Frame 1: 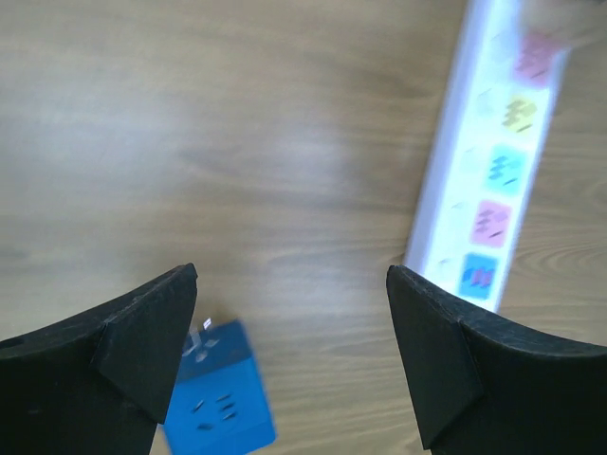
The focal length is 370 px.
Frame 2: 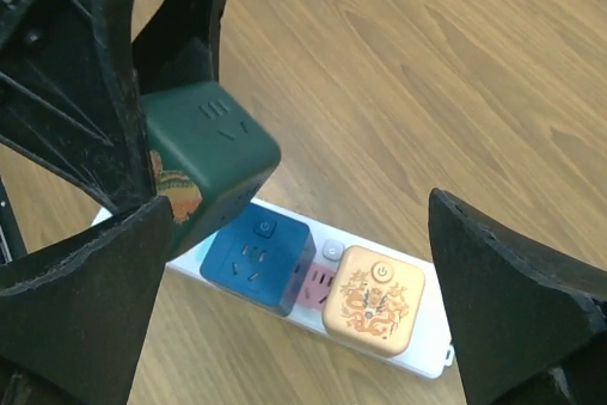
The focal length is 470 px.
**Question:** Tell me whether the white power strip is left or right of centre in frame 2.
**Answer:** Right

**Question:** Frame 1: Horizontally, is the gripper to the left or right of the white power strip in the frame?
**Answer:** Left

